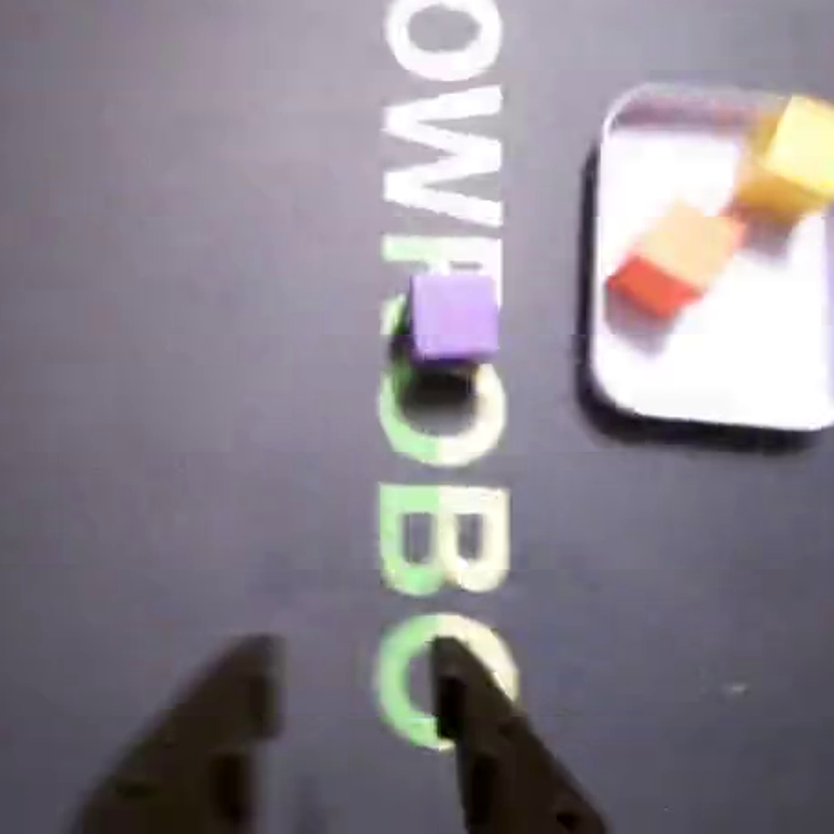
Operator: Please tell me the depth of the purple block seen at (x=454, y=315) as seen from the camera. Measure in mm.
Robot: 215 mm or so.
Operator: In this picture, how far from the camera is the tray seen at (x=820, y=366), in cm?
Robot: About 23.7 cm from the camera.
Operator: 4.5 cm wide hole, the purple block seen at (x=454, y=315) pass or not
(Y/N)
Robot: Y.
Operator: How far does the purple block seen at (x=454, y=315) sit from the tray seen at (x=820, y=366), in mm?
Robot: 142 mm
